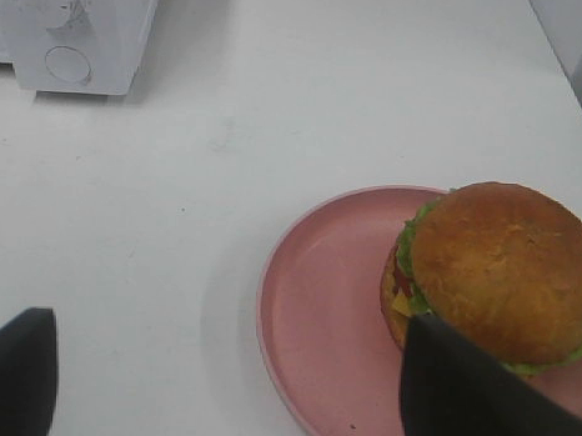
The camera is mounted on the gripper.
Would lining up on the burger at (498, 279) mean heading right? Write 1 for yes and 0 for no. 1
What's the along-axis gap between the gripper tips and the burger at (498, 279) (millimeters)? About 177mm, forward only.
